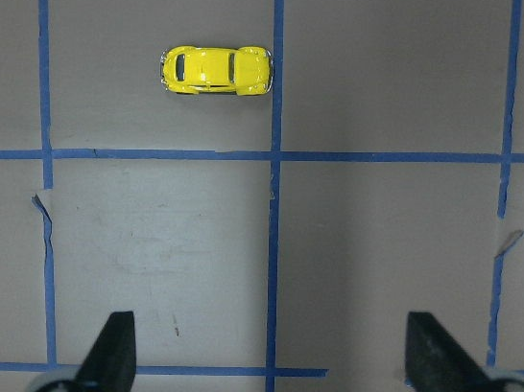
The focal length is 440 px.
Input: What is the separation between the fingertips and the car in mm? A rough figure will do. Use a full sentence.
Output: The distance separating the car from the fingertips is 311 mm.
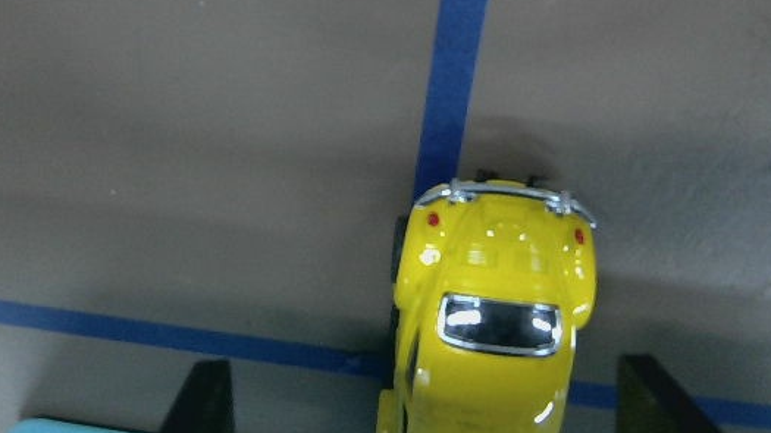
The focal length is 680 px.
Input: What is the separation between the fingertips and the car in mm? A rough figure will do. Use a full sentence.
Output: The distance separating the car from the fingertips is 37 mm.
